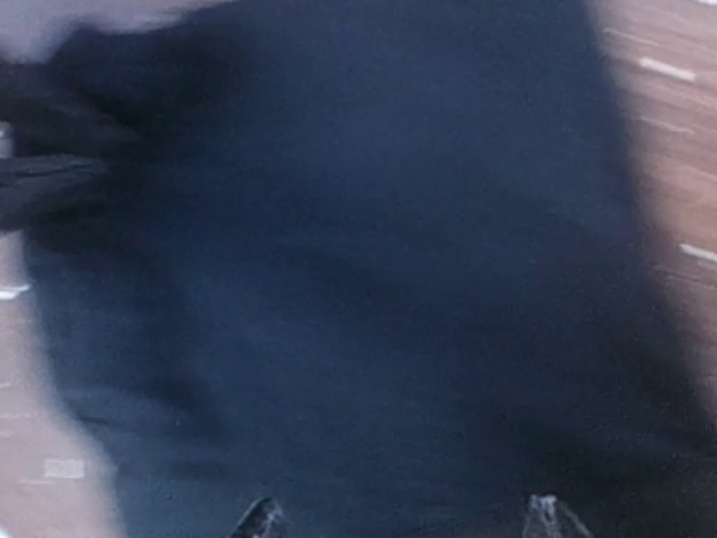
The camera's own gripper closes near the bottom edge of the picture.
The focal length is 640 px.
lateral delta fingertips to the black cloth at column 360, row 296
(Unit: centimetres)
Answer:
Left by 1.2 cm
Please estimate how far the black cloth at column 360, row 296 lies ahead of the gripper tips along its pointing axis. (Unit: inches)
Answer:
~3.3 in
